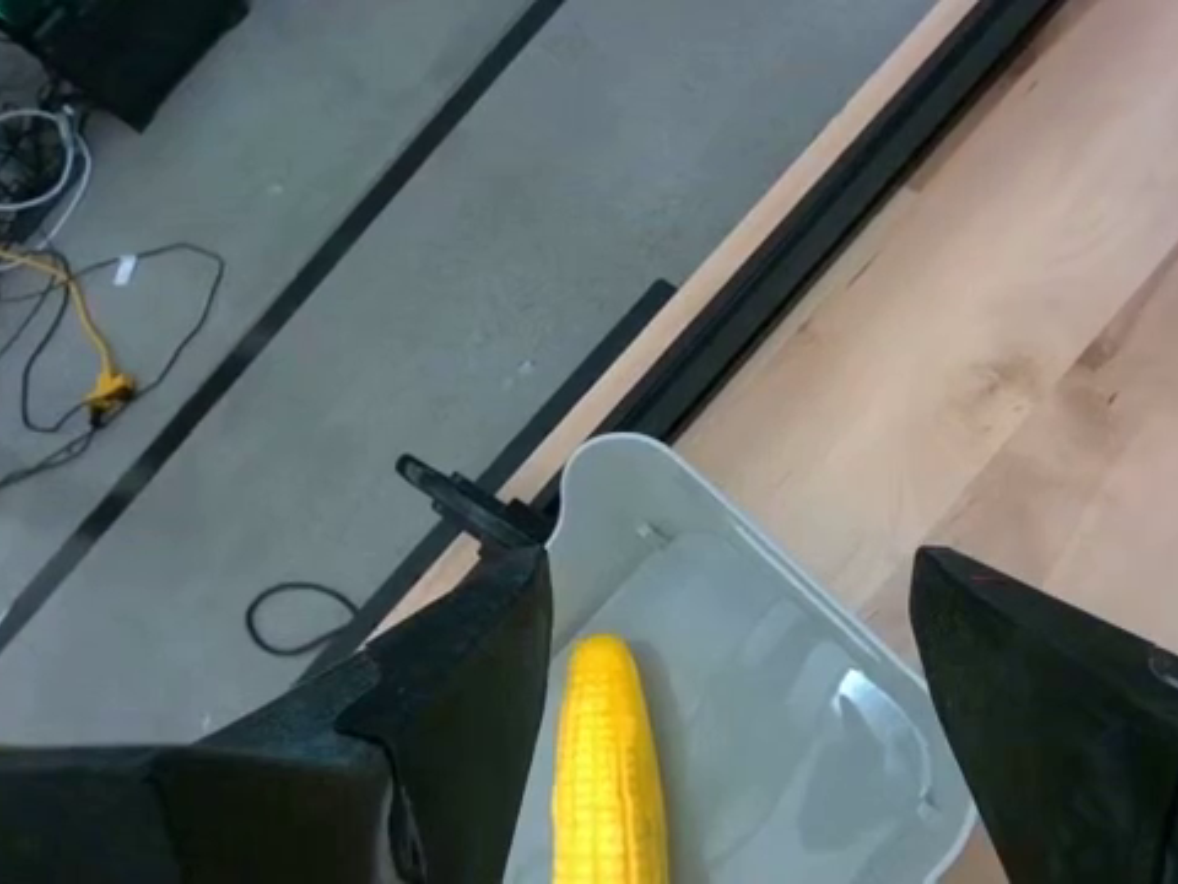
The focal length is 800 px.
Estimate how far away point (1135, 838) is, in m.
0.063
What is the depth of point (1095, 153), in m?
0.298
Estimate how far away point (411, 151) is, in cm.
171.7
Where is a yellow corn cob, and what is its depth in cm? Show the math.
Pixel: (609, 818)
Edges: (558, 759), (656, 759)
Apparent size = 656 - 558 = 98 px
Physical size ≈ 3.1 cm
Distance = focal length × physical size / apparent size = 800 × 3.1 / 98 = 25.3 cm
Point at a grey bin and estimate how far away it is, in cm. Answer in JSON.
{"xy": [811, 777], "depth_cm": 25.8}
